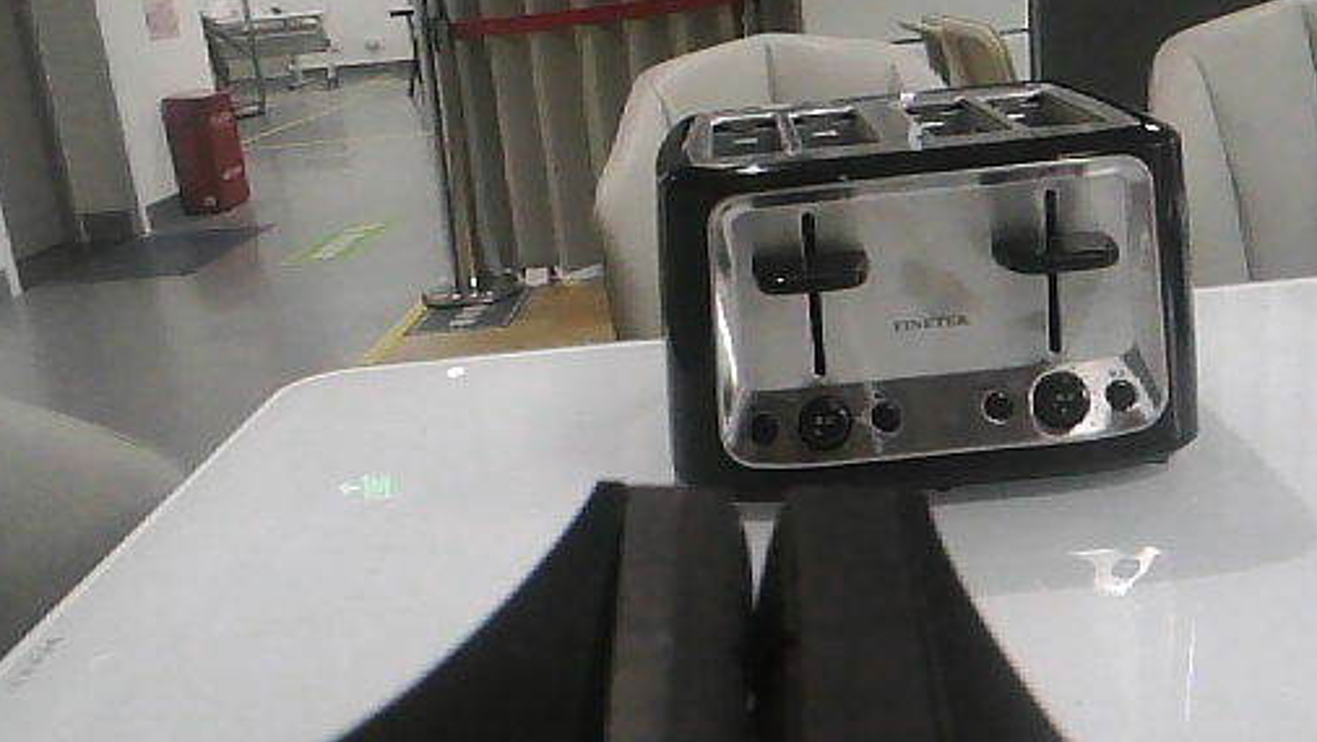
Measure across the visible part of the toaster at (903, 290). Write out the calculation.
Actual span: about 24.5 cm
Opposite edges: (664, 307), (1186, 270)
Apparent span = sqrt((1186 - 664)^2 + (307 - 270)^2) = 523 px
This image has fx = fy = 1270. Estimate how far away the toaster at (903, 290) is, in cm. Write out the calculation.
Distance = focal length * actual span / apparent span = 1270 * 24.5 / 523 = 59.5 cm
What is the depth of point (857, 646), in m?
0.091
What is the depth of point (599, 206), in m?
1.358
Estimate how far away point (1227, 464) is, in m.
0.624
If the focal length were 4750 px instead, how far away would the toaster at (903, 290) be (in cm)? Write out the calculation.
Distance = focal length * actual span / apparent span = 4750 * 24.5 / 523 = 222.5 cm
